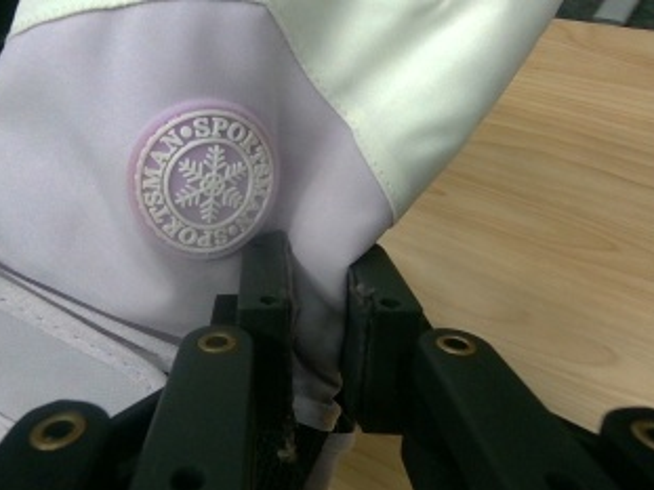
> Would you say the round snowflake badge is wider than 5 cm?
no
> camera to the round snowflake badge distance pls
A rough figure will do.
~9 cm
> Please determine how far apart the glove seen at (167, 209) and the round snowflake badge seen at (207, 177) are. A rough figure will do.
~1 cm
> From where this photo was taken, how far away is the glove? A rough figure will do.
~9 cm
